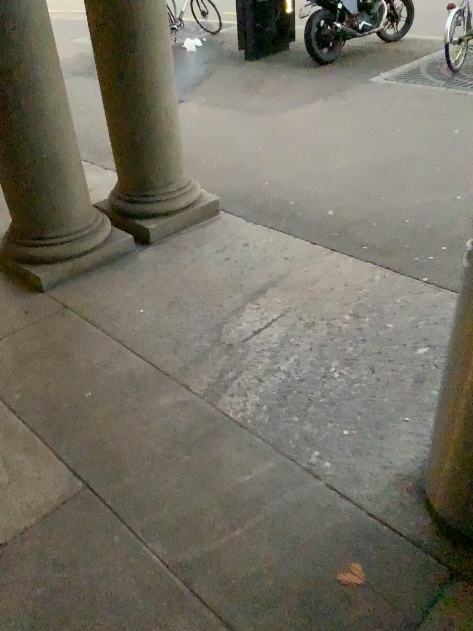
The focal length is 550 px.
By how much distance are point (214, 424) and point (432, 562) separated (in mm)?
814

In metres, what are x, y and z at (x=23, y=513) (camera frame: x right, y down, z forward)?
(-0.65, 0.60, 1.70)

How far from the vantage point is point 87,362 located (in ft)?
7.54

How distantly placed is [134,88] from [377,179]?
6.04 ft

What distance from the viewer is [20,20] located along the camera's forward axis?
234 cm

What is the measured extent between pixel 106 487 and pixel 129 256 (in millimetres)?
1597

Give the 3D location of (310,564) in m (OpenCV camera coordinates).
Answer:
(0.20, 0.68, 1.51)

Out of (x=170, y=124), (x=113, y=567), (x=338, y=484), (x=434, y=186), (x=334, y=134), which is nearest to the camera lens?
(x=113, y=567)

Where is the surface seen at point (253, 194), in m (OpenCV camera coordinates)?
(0.12, -0.83, 3.76)

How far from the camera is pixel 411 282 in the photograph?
2716 millimetres

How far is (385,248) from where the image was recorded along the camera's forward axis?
3.02 meters

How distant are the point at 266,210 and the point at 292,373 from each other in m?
1.63

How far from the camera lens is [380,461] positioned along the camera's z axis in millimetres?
1790

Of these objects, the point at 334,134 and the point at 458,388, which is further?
the point at 334,134

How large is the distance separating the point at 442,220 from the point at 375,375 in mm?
1555

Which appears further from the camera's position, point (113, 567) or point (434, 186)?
point (434, 186)

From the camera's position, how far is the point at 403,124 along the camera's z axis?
16.2 feet

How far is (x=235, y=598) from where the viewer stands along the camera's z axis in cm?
145

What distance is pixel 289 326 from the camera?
2448mm

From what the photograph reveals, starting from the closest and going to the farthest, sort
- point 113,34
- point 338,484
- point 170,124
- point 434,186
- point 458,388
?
1. point 458,388
2. point 338,484
3. point 113,34
4. point 170,124
5. point 434,186

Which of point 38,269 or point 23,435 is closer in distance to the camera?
point 23,435

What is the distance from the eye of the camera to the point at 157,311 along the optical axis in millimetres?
2604

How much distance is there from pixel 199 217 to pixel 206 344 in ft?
4.20
